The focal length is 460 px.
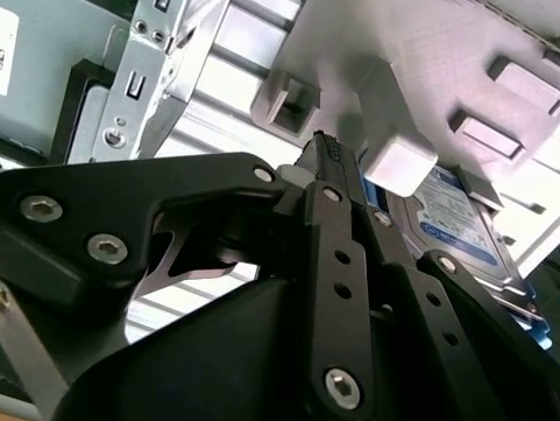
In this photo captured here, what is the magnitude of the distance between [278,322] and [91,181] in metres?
0.045

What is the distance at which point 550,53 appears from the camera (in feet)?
1.020

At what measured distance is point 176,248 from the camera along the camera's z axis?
0.104 m

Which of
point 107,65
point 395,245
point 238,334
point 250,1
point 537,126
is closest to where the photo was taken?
point 238,334

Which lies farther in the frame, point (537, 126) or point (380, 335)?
point (537, 126)

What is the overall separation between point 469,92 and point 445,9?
65 mm

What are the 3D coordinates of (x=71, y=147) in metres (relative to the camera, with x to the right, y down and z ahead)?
(-0.090, -0.027, 0.201)

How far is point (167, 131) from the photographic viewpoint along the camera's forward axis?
1.019ft

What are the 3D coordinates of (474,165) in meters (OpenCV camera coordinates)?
(0.159, -0.037, 0.370)

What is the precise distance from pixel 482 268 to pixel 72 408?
25.6 cm

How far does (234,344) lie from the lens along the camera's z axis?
0.245ft

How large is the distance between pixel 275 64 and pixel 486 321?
27.4 cm

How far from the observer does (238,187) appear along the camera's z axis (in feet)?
0.357

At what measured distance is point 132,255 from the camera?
7.9 centimetres

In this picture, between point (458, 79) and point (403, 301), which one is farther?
point (458, 79)

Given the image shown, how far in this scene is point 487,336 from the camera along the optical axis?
0.343ft

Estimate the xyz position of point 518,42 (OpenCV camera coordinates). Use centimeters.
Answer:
(16.9, -11.9, 31.6)

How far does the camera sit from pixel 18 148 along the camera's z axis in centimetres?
21.4

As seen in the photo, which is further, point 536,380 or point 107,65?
point 107,65

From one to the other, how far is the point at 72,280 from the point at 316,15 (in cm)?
29.2

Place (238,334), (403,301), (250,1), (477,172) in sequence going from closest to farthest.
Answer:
(238,334) < (403,301) < (250,1) < (477,172)

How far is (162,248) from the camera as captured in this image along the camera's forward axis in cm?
10.1

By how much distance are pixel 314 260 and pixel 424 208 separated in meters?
0.220
